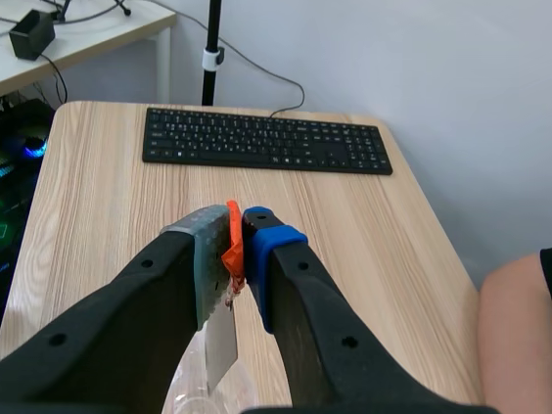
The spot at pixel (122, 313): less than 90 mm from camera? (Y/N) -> Y.
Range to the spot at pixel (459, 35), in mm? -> Depth: 610 mm.
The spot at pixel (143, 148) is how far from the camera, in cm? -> About 57.6 cm.
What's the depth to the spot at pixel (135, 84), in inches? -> Roughly 40.1 in.
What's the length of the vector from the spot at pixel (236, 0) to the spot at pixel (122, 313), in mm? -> approx 845 mm
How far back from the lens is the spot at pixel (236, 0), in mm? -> 787 mm.
